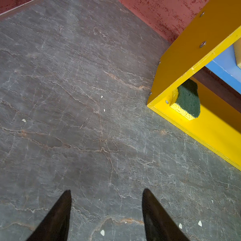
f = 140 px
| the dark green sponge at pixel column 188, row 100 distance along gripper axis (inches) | 9.9 |
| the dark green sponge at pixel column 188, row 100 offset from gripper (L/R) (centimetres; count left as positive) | -20.3 |
